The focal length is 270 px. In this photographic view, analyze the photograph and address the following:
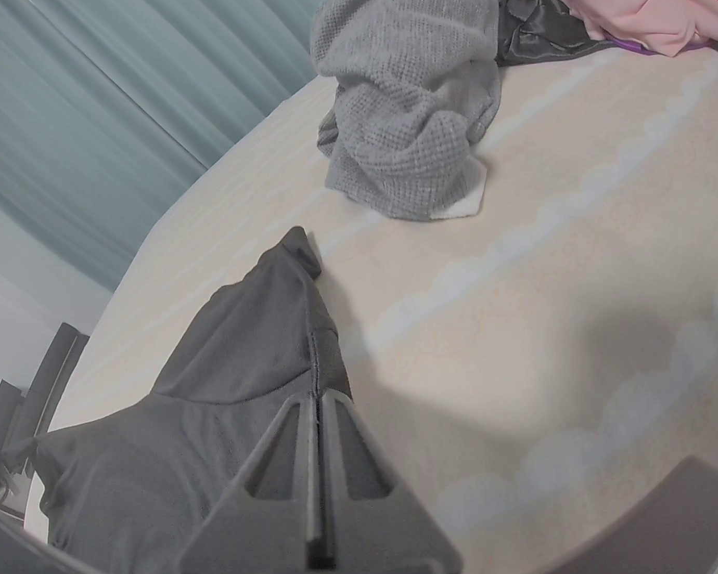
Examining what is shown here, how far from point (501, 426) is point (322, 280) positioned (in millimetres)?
116

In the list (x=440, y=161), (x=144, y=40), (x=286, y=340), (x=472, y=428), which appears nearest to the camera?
(x=472, y=428)

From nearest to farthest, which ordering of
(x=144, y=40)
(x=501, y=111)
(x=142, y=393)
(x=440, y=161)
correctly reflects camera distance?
(x=440, y=161)
(x=501, y=111)
(x=142, y=393)
(x=144, y=40)

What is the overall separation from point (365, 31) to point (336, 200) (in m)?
0.122

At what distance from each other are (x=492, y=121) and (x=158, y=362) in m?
0.360

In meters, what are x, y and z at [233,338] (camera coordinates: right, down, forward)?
(-0.075, 0.033, 0.153)

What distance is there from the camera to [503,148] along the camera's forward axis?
0.458ft

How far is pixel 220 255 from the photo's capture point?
28.1cm

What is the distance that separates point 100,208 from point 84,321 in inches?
39.65

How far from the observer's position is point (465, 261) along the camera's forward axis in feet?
0.388

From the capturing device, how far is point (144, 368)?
240 mm

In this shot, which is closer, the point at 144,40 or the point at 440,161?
the point at 440,161

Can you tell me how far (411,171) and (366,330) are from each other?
0.075 m

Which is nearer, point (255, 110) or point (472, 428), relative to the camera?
point (472, 428)

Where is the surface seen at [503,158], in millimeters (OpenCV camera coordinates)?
(84, -69, 136)

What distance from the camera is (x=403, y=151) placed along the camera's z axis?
11.3 centimetres

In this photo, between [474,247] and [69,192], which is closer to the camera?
[474,247]

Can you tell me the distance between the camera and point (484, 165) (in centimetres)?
14.1

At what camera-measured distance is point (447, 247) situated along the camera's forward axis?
12.7cm

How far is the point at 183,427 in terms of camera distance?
14.5 cm

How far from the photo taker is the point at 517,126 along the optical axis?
142 millimetres

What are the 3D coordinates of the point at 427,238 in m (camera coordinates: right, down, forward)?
(0.036, -0.024, 0.136)

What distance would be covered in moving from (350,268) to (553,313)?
101mm
